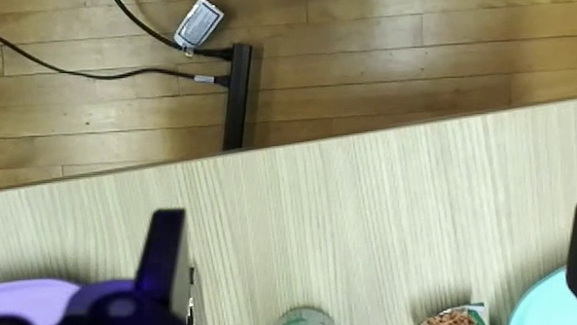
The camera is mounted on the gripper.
**Question:** Which one is deeper in the image, pixel (x=503, y=154) or pixel (x=154, y=119)?
**Answer:** pixel (x=154, y=119)

**Question:** Which is farther out, pixel (x=154, y=51) or pixel (x=539, y=133)?
**Answer:** pixel (x=154, y=51)

**Question:** Is the distance from the camera to pixel (x=59, y=8) smaller than the distance from the camera to pixel (x=223, y=242)? Reply YES or NO.
**Answer:** NO

**Question:** how far away is pixel (x=114, y=109) from the camera in this shot
**Answer:** about 1.32 m

**Question:** What is the Euclidean distance between pixel (x=503, y=154) and pixel (x=539, y=133)?
**Answer:** about 0.03 m

